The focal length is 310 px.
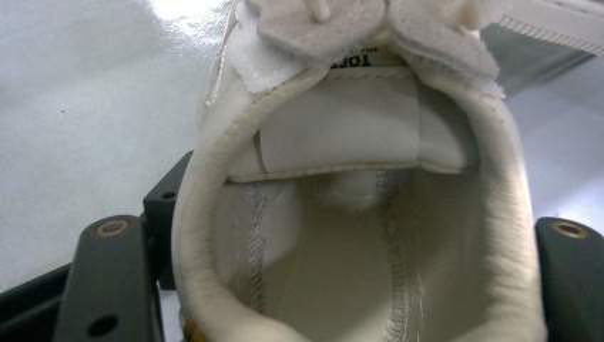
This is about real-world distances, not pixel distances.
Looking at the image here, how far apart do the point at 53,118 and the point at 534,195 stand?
0.811 ft

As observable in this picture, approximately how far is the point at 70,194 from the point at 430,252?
0.508 feet

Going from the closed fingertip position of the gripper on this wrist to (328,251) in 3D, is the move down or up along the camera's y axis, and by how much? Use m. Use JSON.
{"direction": "down", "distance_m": 0.031}

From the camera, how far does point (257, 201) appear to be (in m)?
0.096

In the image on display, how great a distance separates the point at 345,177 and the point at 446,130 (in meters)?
0.048

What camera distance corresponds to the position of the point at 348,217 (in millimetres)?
104

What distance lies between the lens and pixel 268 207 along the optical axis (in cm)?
9.8

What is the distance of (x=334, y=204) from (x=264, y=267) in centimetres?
3.1

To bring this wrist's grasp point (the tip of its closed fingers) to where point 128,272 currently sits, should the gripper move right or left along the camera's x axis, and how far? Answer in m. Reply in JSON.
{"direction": "left", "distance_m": 0.038}

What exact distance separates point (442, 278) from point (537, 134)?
0.452 feet

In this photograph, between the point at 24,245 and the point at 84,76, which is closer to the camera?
the point at 24,245

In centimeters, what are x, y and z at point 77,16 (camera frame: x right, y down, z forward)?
(-13.8, -9.5, 18.9)

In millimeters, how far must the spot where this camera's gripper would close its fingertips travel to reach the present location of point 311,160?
44

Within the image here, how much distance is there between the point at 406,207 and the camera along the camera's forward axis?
0.096 m

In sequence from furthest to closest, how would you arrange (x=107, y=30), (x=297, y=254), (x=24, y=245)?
(x=107, y=30) > (x=24, y=245) > (x=297, y=254)

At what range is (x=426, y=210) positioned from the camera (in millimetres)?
86

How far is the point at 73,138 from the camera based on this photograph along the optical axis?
0.155 metres

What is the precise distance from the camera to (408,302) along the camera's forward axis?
8.9 cm

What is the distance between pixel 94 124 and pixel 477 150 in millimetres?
173

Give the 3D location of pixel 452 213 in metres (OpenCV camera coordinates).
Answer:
(0.036, 0.010, 0.074)

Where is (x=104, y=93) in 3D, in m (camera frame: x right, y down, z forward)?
(-0.107, -0.042, 0.166)

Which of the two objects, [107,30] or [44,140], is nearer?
[44,140]

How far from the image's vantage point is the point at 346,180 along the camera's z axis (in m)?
0.106

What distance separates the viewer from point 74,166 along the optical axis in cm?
14.9

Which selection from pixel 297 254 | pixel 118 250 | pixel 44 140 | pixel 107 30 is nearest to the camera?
pixel 118 250

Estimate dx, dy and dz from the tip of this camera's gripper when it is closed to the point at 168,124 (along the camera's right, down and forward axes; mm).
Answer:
(-74, -19, 52)
